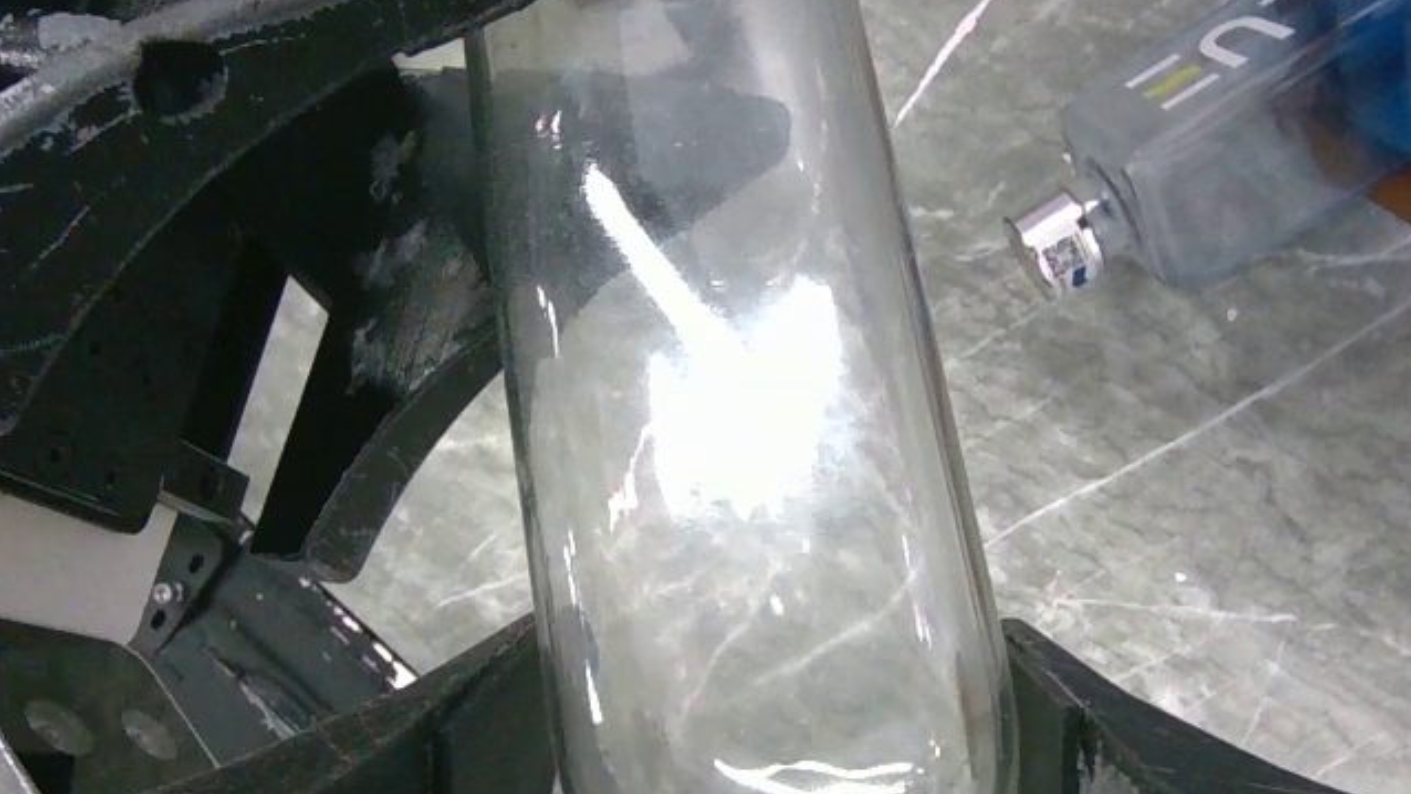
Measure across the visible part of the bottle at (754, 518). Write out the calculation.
Physical span ≈ 6.0 cm
Edge pixels: (528, 553), (966, 487)
Span in pixels = √((966 - 528)² + (553 - 487)²) = 443 px
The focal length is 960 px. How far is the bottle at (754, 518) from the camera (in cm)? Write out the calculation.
Depth = focal length × physical span / span in pixels = 960 × 6.0 / 443 = 13.0 cm
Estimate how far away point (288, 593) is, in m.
0.46
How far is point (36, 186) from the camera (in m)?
0.10
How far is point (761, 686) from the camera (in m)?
0.12
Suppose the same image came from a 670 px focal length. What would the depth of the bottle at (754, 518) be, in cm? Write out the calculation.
Depth = focal length × physical span / span in pixels = 670 × 6.0 / 443 = 9.1 cm
